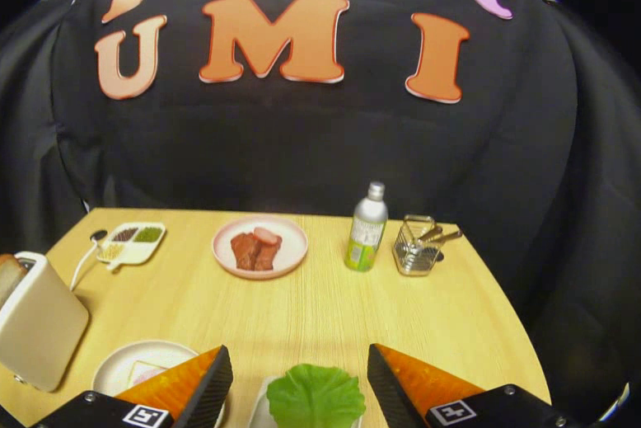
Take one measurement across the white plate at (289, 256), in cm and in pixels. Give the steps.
Real size ~ 20.6 cm
Edge pixels: (212, 246), (307, 246)
Size in the image = 307 - 212 = 95 px
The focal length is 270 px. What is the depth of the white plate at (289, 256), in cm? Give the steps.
Distance = focal length * real size / size in the image = 270 * 20.6 / 95 = 58.5 cm
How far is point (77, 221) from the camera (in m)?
0.842
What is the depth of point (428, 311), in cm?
44.2
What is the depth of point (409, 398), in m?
0.085
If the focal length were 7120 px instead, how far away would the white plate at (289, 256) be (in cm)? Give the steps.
Distance = focal length * real size / size in the image = 7120 * 20.6 / 95 = 1543.9 cm
